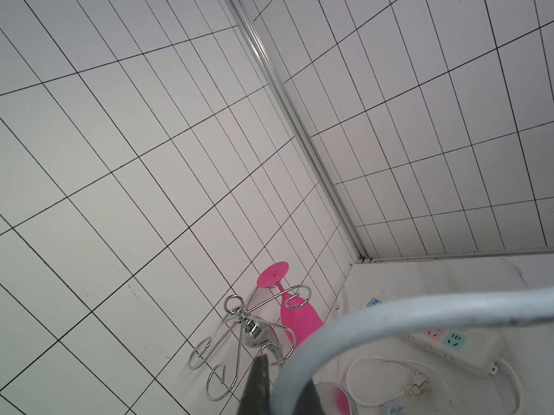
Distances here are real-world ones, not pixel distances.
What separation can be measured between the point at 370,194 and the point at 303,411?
2.666ft

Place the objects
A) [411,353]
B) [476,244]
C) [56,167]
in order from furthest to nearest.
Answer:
[476,244]
[411,353]
[56,167]

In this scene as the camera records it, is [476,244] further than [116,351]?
Yes

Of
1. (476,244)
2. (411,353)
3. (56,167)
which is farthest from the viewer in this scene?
(476,244)

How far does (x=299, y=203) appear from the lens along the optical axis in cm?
81.2

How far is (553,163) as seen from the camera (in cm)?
55.9

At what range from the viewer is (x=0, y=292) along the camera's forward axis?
36.7 cm

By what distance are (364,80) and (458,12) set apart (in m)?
0.202

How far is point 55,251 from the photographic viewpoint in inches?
16.35

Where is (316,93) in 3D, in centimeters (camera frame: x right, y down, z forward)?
(10.7, -28.5, 74.8)

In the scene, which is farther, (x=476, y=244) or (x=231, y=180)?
(x=476, y=244)

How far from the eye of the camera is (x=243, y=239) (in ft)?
2.169

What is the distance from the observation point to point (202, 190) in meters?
0.607

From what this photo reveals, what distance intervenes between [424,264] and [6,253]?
86.8 cm

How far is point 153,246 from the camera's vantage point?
20.34 inches

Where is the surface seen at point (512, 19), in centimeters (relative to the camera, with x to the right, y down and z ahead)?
(40.6, -30.6, 48.4)

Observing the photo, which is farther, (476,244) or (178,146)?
(476,244)

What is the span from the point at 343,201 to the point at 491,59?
481 mm

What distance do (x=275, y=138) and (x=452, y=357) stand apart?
2.026ft

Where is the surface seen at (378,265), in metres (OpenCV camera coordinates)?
(0.313, 0.167, 0.853)

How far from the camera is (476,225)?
71.0 cm

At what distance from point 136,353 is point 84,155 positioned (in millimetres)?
327

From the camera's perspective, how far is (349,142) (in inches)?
30.47
